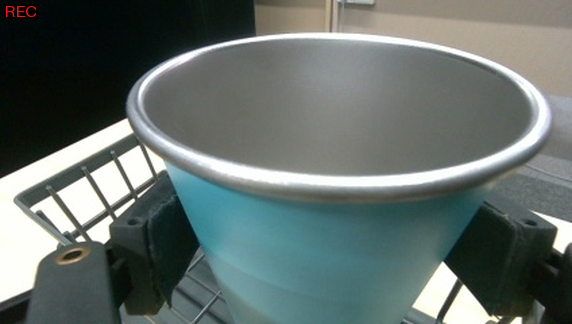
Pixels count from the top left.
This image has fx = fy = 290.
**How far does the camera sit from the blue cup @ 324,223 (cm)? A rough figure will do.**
4 centimeters.

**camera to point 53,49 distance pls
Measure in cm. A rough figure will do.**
63 centimeters.

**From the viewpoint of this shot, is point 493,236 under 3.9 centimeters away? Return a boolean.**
False

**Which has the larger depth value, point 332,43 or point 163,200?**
Point 332,43.

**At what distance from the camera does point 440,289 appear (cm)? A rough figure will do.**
21 centimeters.

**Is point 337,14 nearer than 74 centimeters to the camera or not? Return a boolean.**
False

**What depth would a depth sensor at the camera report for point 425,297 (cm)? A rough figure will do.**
21 centimeters.

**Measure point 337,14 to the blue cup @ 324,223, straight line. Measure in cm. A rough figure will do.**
156 centimeters.

